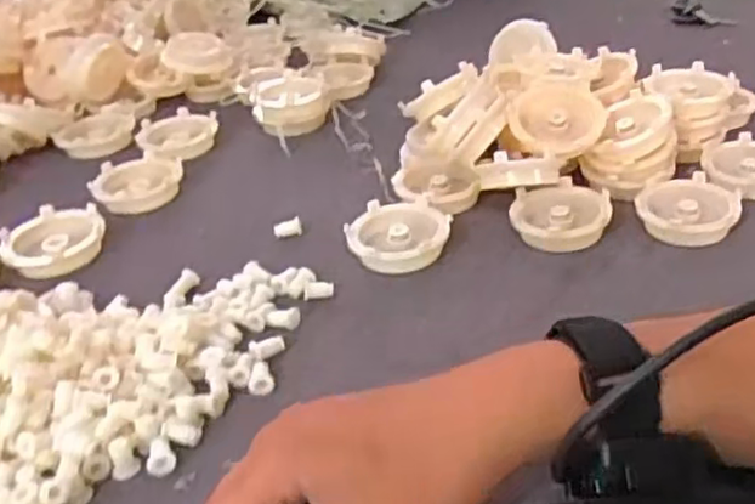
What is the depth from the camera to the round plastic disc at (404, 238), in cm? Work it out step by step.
Edges: (343, 233), (450, 233)
Physical size parallel to the image plane ≈ 6.3 cm
Size in the image = 450 − 343 = 107 px
Focal length ≈ 830 px
Distance from the camera = focal length × physical size / size in the image = 830 × 6.3 / 107 = 48.9 cm
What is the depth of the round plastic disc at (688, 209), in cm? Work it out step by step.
Edges: (635, 209), (742, 209)
Physical size parallel to the image plane ≈ 6.4 cm
Size in the image = 742 − 635 = 107 px
Distance from the camera = focal length × physical size / size in the image = 830 × 6.4 / 107 = 49.6 cm
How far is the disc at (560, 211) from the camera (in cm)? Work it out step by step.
Edges: (508, 214), (612, 214)
Physical size parallel to the image plane ≈ 6.3 cm
Size in the image = 612 − 508 = 104 px
Distance from the camera = focal length × physical size / size in the image = 830 × 6.3 / 104 = 50.3 cm
